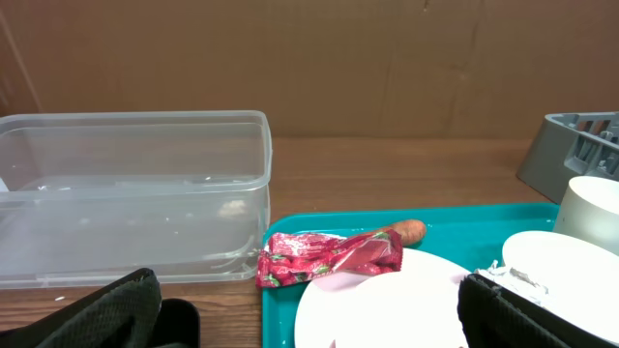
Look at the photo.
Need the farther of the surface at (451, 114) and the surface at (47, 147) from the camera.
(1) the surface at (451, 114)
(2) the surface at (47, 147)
1
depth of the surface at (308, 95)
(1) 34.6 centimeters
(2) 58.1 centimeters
2
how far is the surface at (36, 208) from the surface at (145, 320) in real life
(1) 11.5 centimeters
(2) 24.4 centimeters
2
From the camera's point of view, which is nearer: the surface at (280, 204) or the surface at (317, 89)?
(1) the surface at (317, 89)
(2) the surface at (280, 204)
2
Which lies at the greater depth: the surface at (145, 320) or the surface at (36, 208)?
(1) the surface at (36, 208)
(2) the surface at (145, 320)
1
